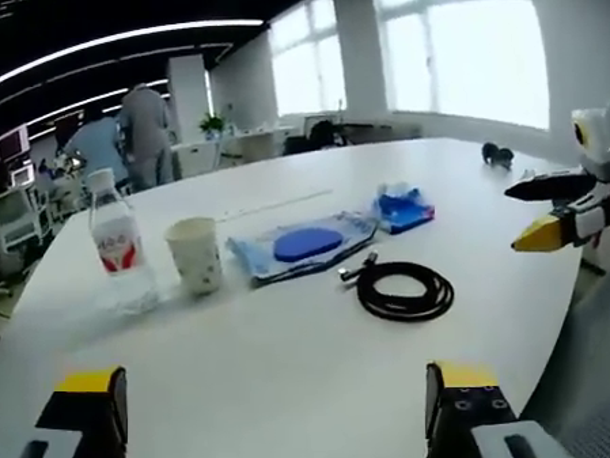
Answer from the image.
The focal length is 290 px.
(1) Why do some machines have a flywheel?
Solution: A flywheel stores rotational energy and helps keep a machine's speed steady.
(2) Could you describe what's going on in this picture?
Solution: A white table in an office-like room holds several everyday items, including a clear bottle, a cup, blue packaging and a coiled black cable. Yellow-tipped gripper parts show at the bottom edge, and two people stand in the background near desks.
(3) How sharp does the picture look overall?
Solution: Rather soft and slightly blurry
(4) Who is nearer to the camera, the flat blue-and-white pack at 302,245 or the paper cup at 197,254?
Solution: paper cup
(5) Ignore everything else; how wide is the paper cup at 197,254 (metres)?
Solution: 0.055
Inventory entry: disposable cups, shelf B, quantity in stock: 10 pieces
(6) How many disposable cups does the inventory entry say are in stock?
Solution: The entry lists 10 pieces in stock.
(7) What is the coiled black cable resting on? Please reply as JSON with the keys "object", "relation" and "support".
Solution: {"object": "coiled black cable", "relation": "on", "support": "white table"}
